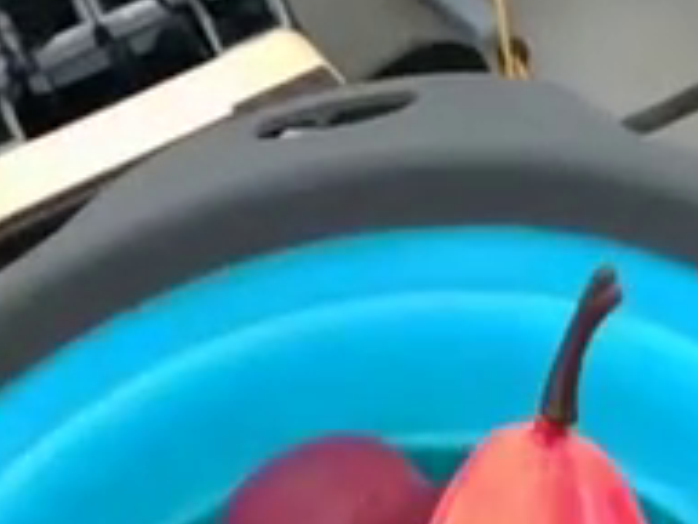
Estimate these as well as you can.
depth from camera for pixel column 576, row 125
20.5 cm

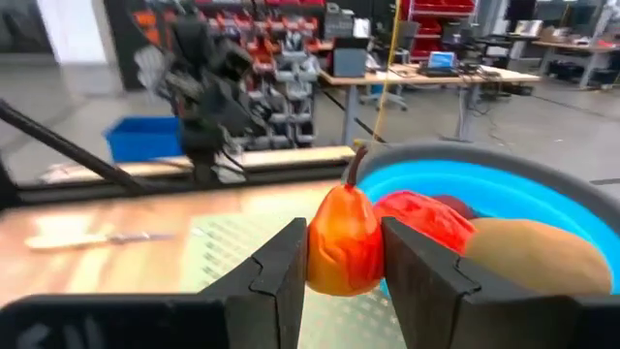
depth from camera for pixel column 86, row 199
62.5 cm

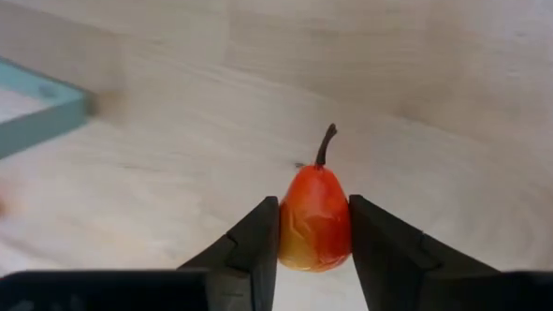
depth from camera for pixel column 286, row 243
9.8 cm

